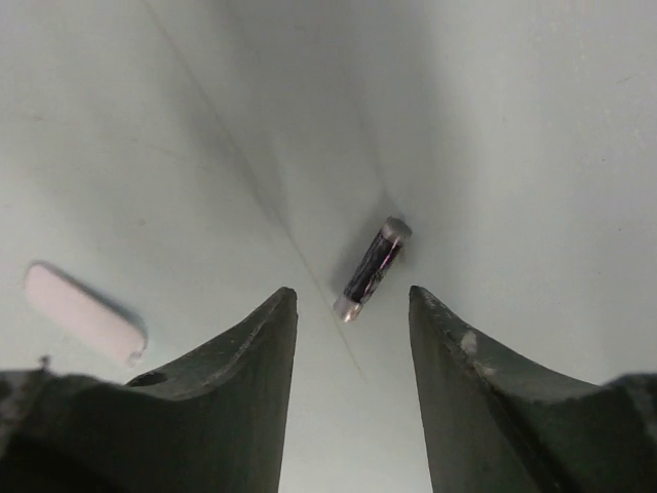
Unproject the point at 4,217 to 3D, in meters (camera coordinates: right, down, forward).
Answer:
(-0.139, -0.013, 0.197)

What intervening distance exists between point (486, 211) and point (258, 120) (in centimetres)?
8.0

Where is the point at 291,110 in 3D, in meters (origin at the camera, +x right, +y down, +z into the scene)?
(-0.012, -0.044, 0.142)

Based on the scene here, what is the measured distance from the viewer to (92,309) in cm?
20.4

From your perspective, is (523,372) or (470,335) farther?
(470,335)

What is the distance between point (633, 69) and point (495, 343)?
8.5 cm

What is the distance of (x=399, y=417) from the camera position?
18.8 cm

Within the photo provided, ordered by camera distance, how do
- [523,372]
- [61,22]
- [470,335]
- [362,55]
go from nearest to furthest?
[523,372] → [470,335] → [362,55] → [61,22]

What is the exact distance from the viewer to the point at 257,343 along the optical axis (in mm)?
95

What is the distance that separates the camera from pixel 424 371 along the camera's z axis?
0.121 metres

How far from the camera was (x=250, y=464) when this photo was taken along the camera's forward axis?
86 millimetres

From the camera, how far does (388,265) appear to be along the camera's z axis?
0.152 meters

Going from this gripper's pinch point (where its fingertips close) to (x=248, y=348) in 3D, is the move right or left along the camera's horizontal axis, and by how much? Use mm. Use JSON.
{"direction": "left", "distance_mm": 25}

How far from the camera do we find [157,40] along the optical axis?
144mm

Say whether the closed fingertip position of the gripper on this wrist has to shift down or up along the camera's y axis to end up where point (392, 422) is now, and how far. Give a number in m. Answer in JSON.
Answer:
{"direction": "down", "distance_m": 0.059}

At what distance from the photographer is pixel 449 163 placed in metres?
0.136

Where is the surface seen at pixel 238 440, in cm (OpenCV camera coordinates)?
(-1.5, 3.4, 7.7)

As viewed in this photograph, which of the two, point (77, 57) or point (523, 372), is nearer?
point (523, 372)

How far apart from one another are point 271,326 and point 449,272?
7.3cm

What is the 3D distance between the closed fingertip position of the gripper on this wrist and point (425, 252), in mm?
30

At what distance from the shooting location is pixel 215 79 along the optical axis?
0.474 feet

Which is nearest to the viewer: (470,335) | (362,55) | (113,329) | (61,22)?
(470,335)

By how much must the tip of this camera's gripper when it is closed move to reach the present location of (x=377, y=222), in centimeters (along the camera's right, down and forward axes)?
(0.8, -2.6, 0.2)

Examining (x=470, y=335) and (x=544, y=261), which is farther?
(x=544, y=261)

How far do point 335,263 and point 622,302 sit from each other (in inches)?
3.89

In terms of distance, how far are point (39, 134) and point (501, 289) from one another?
18.0 cm

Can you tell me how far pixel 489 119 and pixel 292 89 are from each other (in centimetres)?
6.1
